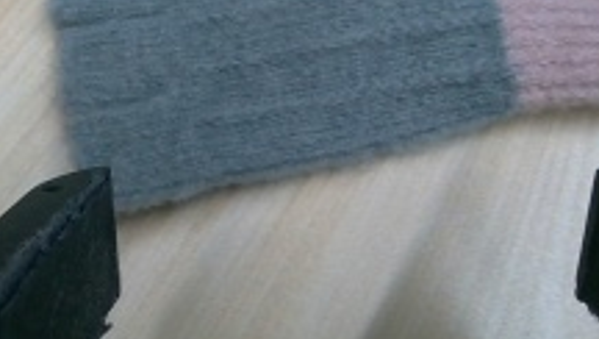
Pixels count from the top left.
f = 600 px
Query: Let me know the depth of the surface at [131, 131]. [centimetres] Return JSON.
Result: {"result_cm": 13.2}
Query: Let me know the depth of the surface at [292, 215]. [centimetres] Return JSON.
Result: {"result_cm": 13.2}
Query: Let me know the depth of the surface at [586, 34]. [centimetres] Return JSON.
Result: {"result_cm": 14.6}
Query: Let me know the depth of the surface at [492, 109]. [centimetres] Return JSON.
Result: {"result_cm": 14.3}
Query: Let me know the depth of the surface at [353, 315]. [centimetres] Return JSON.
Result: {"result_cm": 12.5}
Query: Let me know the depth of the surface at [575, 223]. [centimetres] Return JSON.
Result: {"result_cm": 13.7}
